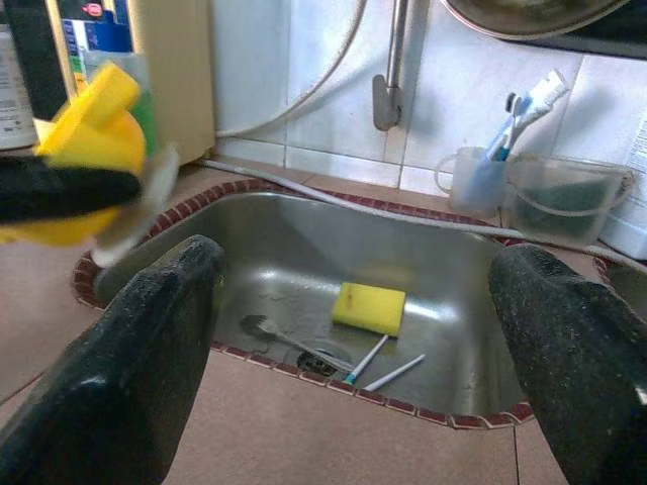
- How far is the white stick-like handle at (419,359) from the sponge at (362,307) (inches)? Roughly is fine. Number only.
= 4
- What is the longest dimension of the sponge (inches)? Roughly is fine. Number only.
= 4
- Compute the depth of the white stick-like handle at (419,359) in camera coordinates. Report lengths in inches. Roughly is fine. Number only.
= 21
